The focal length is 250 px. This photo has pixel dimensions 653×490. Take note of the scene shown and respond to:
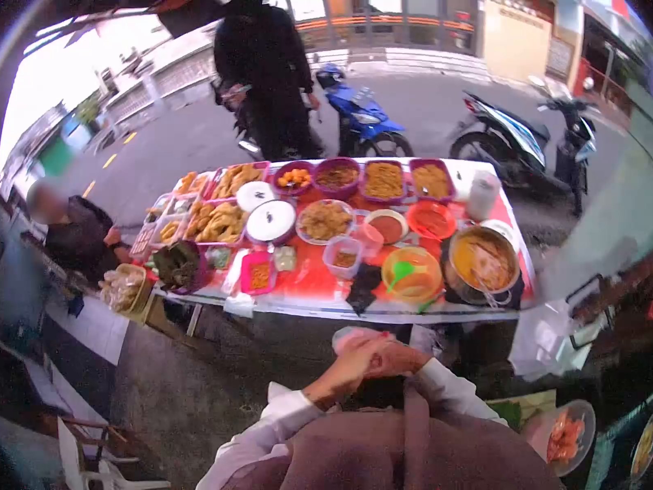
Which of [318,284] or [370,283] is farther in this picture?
[318,284]

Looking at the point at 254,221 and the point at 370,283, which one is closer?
the point at 370,283

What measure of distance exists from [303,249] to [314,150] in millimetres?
1035

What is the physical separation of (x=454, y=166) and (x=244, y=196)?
994 millimetres

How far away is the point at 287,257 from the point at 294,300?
0.173 metres

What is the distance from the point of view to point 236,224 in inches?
41.74

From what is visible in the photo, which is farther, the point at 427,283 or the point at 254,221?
the point at 254,221

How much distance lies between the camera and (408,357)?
46.5 cm

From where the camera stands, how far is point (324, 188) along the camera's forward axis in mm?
1102

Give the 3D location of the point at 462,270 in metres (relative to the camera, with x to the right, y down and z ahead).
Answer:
(0.430, 0.078, 0.710)

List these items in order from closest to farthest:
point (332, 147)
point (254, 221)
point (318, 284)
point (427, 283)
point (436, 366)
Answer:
point (436, 366) → point (427, 283) → point (318, 284) → point (254, 221) → point (332, 147)

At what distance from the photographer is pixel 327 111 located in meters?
1.476

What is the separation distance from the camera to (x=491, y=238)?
707 mm

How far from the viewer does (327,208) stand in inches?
36.04

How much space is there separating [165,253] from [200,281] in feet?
0.630

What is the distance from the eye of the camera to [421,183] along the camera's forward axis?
38.78 inches

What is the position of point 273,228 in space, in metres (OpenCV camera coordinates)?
(-0.209, -0.066, 0.967)

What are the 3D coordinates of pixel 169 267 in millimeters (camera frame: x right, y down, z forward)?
(-634, 88, 866)

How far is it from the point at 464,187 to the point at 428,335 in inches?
32.21

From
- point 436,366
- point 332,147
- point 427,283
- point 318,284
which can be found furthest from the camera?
point 332,147

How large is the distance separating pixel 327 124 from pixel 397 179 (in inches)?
31.28

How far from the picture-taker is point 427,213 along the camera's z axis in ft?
3.055

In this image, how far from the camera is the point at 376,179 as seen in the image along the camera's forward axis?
1091 millimetres
